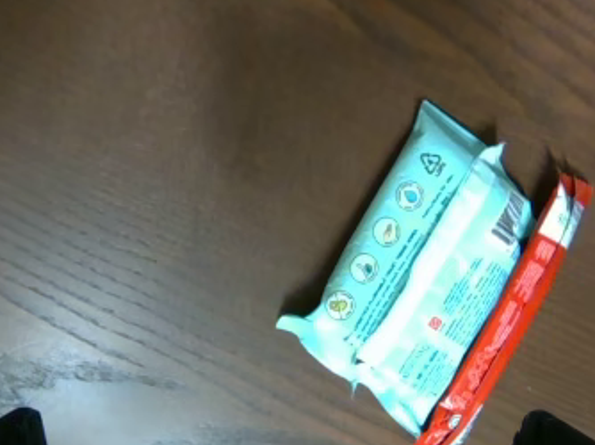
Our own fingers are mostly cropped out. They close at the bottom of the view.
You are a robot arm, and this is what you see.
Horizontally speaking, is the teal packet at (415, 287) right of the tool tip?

yep

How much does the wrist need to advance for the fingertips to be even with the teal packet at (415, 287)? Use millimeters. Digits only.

147

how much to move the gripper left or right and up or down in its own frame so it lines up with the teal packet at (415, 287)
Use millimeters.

62 to the right, 59 down

